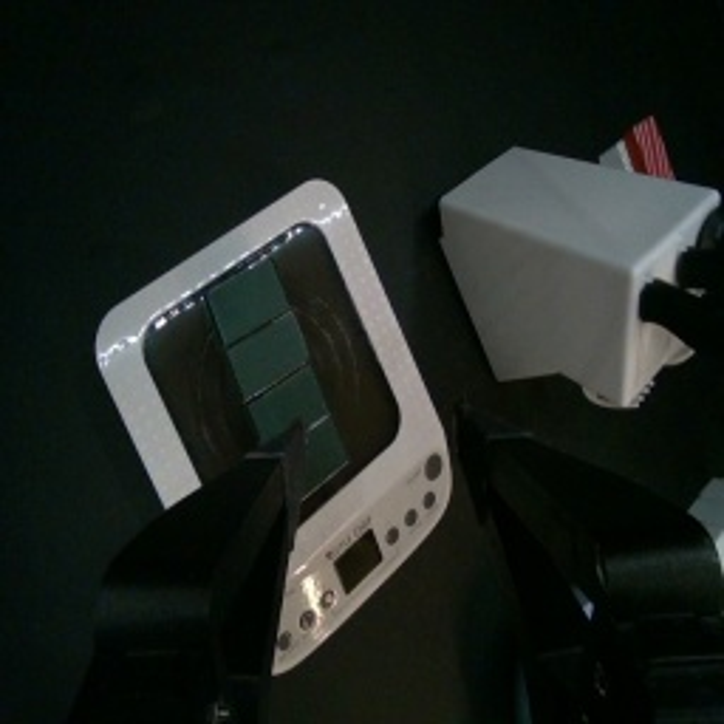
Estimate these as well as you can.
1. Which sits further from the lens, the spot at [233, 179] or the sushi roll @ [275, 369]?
spot at [233, 179]
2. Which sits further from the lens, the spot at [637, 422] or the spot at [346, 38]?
spot at [637, 422]
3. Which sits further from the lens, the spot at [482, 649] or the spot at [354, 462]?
spot at [482, 649]
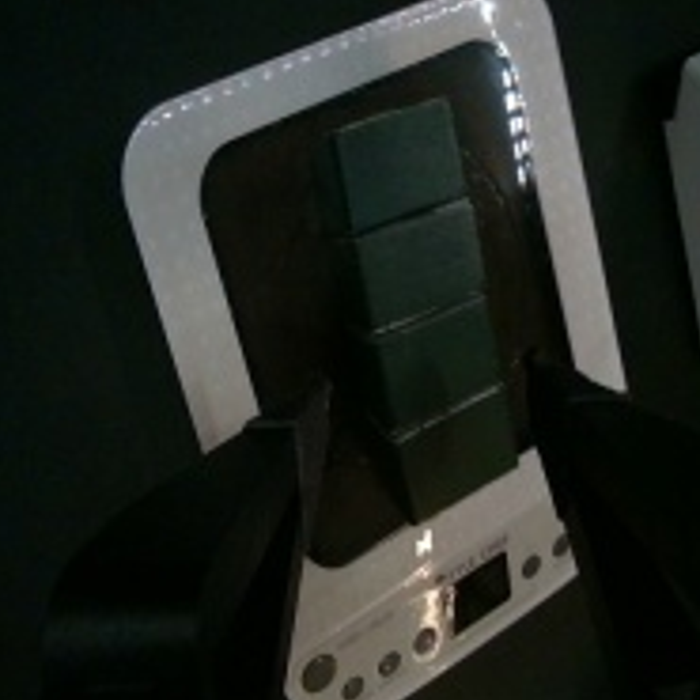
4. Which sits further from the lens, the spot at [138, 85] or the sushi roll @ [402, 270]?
spot at [138, 85]
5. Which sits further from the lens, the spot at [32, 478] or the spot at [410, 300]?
spot at [32, 478]
